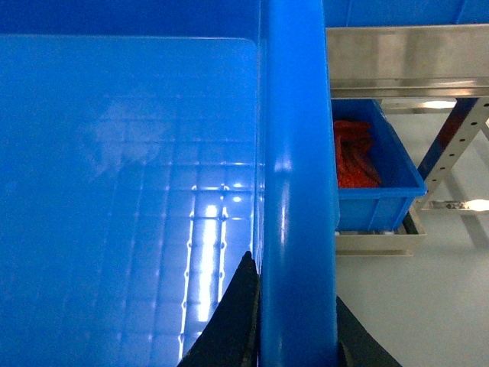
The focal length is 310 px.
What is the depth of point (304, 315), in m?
0.065
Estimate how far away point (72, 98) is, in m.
0.266
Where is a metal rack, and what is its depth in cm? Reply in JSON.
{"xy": [440, 61], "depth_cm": 43.5}
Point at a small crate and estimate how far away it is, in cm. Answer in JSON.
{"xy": [367, 209], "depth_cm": 84.4}
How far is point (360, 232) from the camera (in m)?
0.922
